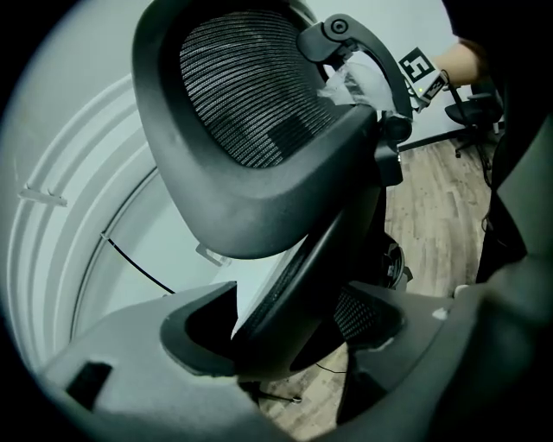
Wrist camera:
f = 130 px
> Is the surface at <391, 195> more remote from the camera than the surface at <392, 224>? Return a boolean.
True
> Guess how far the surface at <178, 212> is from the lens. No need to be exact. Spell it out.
Thirty-nine inches
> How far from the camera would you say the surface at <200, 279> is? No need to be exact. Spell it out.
Forty-one inches
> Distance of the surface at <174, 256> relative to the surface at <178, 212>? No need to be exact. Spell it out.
Fifteen inches
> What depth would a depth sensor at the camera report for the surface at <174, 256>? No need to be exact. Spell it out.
Thirty-seven inches
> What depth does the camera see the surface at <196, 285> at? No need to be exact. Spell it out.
Forty inches
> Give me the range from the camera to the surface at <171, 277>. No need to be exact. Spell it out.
Thirty-six inches
